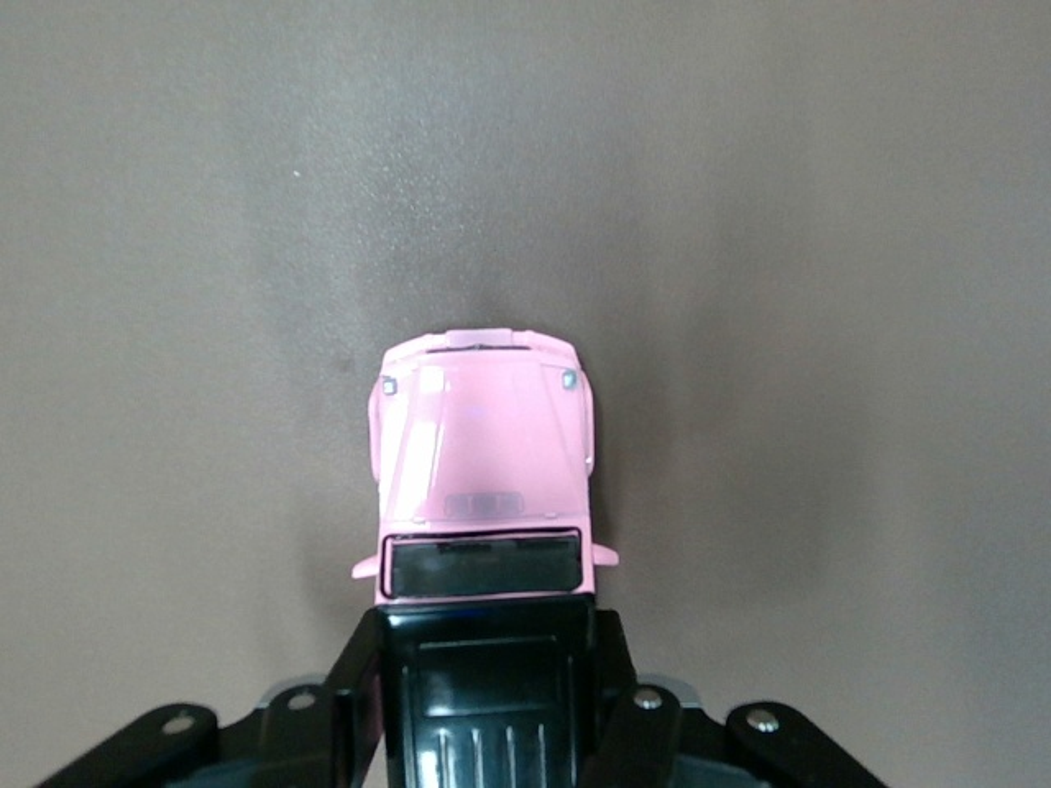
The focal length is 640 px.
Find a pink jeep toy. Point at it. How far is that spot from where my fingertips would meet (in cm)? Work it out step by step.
Where the fingertips would meet: at (490, 641), depth ≈ 16.4 cm
Pink jeep toy: at (480, 414), depth ≈ 13.8 cm
Forward = object depth - fingertip depth = 13.8 - 16.4 = -2.6 cm
Right of the fingertips ≈ -0.1 cm
Down from the fingertips ≈ -5.9 cm
Straight-line distance = √(forward² + right² + down²) = √((-2.6)² + (-0.1)² + (-5.9)²) = 6.4 cm
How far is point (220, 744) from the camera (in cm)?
11.1
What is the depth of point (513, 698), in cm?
12.5
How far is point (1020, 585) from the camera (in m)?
0.176
